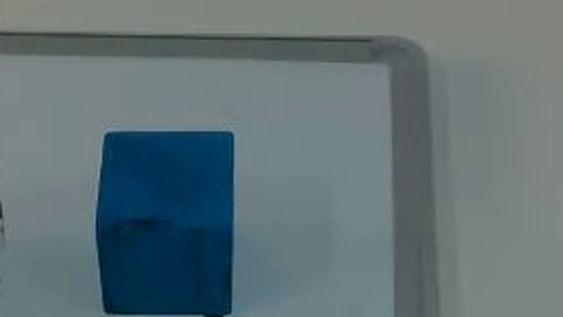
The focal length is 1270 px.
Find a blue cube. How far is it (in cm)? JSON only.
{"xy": [165, 190], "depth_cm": 45.7}
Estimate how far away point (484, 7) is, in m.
0.61
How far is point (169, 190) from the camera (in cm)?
45.7
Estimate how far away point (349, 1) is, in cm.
61.5
